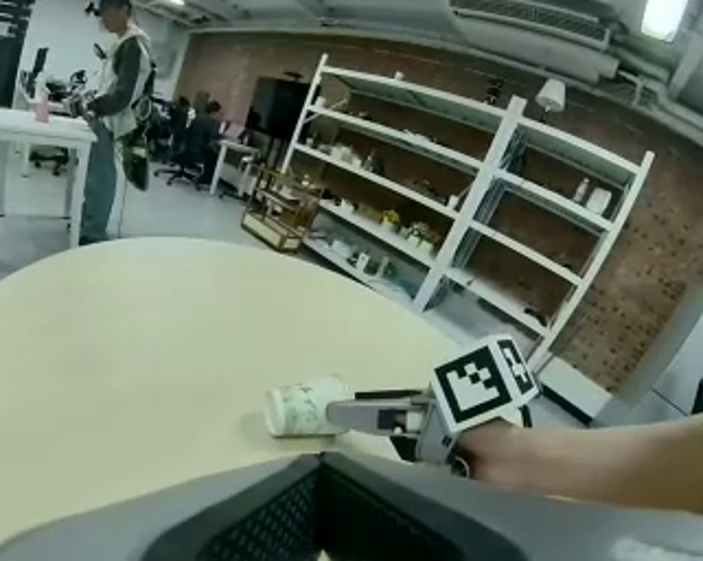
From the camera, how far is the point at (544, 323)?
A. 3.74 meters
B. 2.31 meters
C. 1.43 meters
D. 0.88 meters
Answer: B.
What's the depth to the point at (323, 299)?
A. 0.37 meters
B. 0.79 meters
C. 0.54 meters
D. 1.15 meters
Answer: B.
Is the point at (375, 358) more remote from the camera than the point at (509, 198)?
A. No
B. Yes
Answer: A.
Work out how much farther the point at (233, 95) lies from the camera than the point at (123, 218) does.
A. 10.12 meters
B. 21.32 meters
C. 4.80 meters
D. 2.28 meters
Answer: D.
